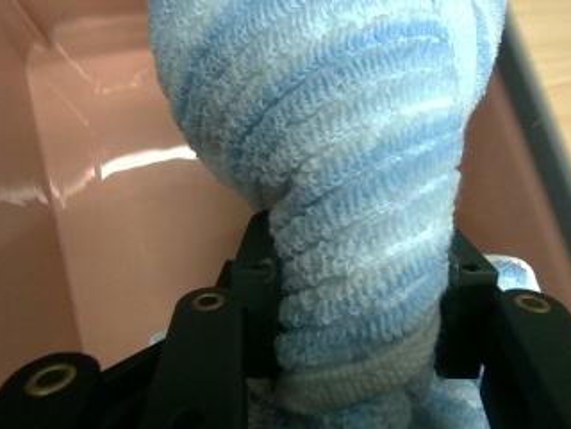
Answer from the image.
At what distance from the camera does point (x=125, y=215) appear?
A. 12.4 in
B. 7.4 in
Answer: B
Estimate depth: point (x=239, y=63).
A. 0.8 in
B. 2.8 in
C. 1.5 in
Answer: B
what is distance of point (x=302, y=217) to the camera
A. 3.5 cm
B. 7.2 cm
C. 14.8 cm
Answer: B
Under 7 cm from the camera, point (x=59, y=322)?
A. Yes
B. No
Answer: B
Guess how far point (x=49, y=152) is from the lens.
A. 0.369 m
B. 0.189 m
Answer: B
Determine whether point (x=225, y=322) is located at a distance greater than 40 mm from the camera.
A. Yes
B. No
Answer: A
